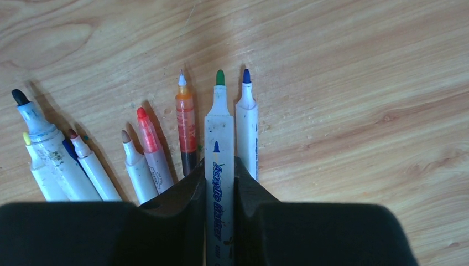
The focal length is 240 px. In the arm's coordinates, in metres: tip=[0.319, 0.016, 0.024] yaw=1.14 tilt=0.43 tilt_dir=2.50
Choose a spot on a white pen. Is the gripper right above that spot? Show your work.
White pen: pixel (137, 167)
Going straight down, the gripper lands at: (222, 162)
Error right in the picture ≈ -0.051 m
Error up in the picture ≈ 0.002 m
Picture right, in the arm's axes = (cos(yaw), sin(yaw)) = (cos(1.14), sin(1.14)) = (0.418, 0.909)
Picture up, in the arm's axes = (-sin(yaw), cos(yaw)) = (-0.909, 0.418)
Move = error right × picture right + error up × picture up = -0.051 × (0.418, 0.909) + 0.002 × (-0.909, 0.418) = (-0.023, -0.046) m
Goal = tip + move = (0.319, 0.016) + (-0.023, -0.046) = (0.296, -0.030) m
Distance to move = √((-0.023)² + (-0.046)²) = 0.051 m
Lined up (within 0.02 m)? 0.051 ≥ 0.02, so no
